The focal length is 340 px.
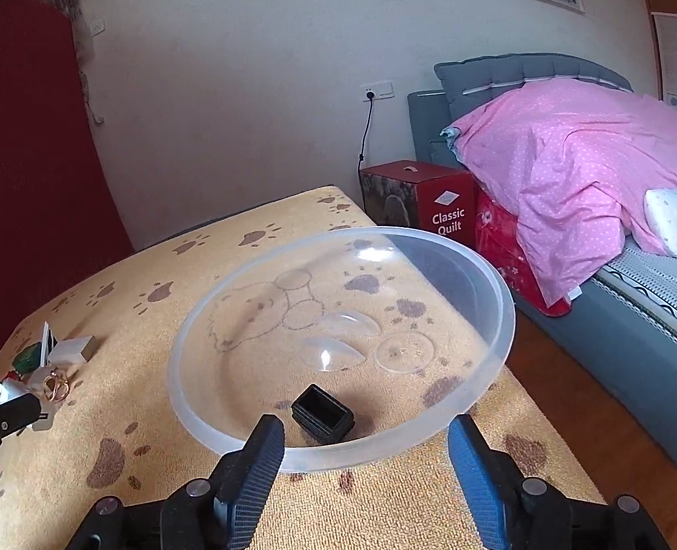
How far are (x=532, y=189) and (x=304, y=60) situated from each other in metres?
1.177

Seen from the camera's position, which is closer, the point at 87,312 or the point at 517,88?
the point at 87,312

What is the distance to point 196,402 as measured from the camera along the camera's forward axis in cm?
17.3

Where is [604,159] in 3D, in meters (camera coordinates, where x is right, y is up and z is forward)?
(0.759, 0.385, 0.734)

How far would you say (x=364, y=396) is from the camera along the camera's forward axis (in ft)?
0.602

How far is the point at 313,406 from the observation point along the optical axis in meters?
0.163

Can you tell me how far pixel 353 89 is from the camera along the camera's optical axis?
1.513 m

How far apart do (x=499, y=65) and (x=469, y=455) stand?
74.51 inches

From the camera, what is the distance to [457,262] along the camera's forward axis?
24.2 centimetres

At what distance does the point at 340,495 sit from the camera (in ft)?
0.439

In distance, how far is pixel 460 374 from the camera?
0.596ft

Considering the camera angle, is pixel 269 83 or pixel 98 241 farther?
pixel 269 83

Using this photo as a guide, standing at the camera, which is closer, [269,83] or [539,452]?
[539,452]

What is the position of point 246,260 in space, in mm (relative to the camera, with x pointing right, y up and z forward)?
(-107, 19, 386)

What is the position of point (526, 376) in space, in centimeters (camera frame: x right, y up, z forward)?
(60.4, -31.1, 93.8)

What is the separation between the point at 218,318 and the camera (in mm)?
292

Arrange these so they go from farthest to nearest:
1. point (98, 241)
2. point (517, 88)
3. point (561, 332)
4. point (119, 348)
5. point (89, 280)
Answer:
1. point (517, 88)
2. point (98, 241)
3. point (561, 332)
4. point (89, 280)
5. point (119, 348)

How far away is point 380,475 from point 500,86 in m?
1.832

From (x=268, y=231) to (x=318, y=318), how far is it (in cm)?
23.3

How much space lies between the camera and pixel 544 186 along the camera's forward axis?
2.981ft

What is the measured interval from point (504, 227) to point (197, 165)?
4.553 feet

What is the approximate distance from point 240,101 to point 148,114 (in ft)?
1.486

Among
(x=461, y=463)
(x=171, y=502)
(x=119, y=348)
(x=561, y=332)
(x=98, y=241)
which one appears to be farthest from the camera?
(x=98, y=241)
